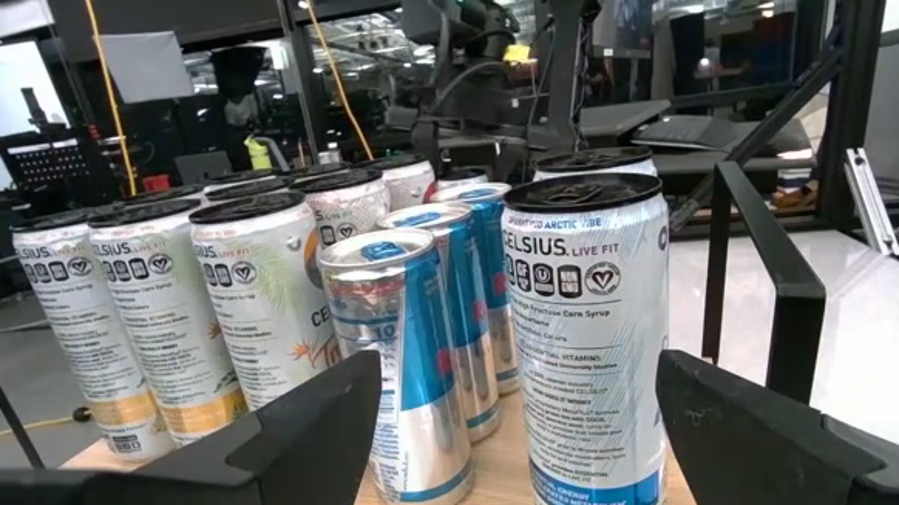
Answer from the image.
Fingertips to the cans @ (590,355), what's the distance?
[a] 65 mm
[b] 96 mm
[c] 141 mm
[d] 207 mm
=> a
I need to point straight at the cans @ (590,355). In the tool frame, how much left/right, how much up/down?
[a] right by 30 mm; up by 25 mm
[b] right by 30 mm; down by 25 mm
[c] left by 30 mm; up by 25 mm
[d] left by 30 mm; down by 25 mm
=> b
